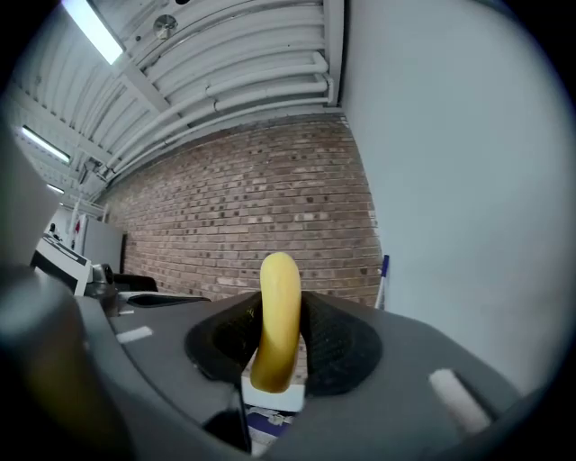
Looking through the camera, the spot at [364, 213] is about 751 millimeters away.
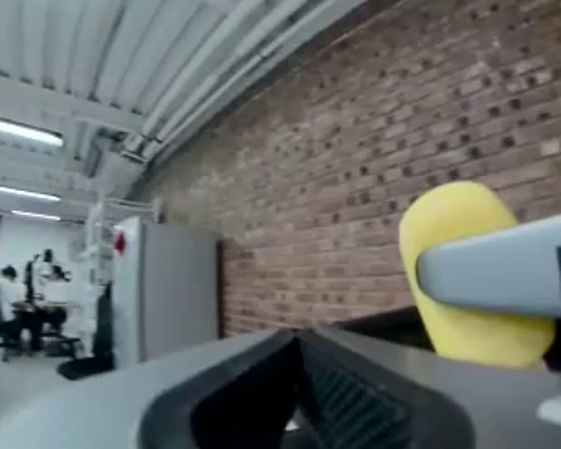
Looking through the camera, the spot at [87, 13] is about 1218 millimeters away.
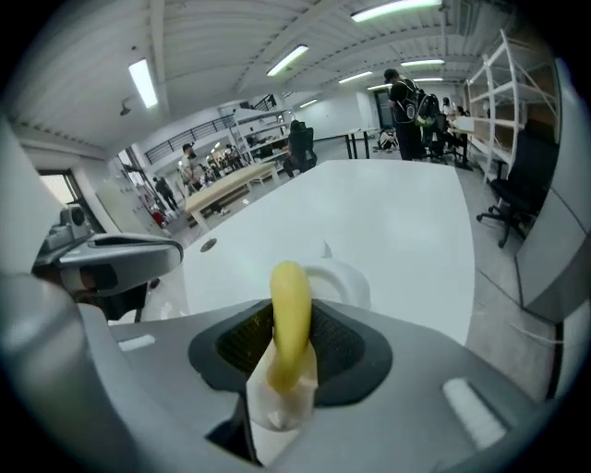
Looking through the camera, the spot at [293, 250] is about 240 millimeters away.
